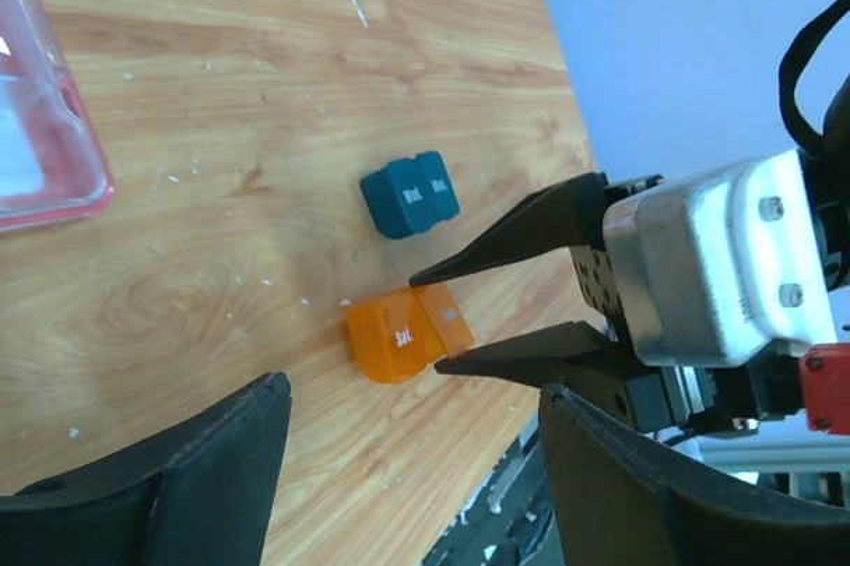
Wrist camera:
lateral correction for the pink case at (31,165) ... left 11.4 centimeters
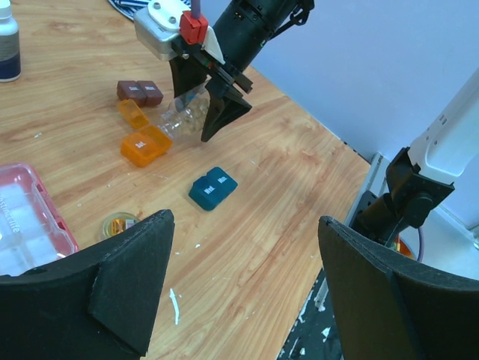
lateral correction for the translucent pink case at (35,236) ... left 18.3 centimeters
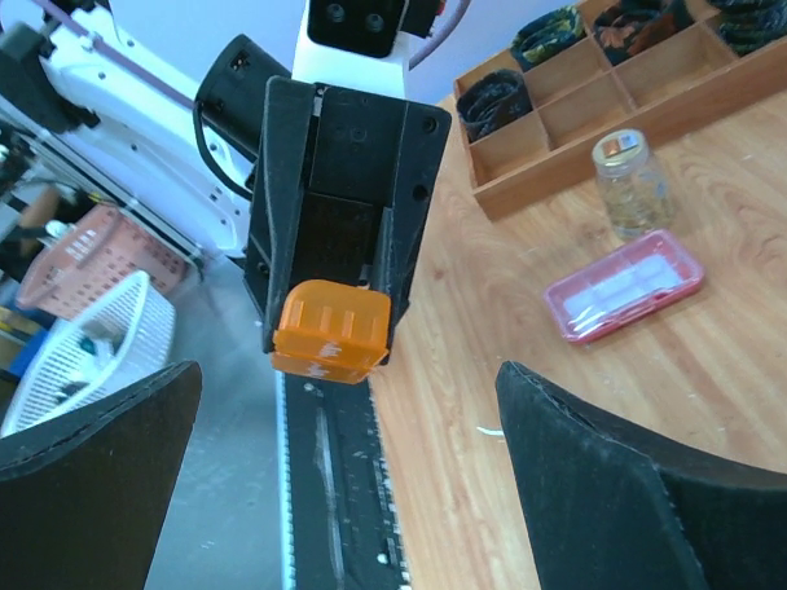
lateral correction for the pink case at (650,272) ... right 24.3 centimeters
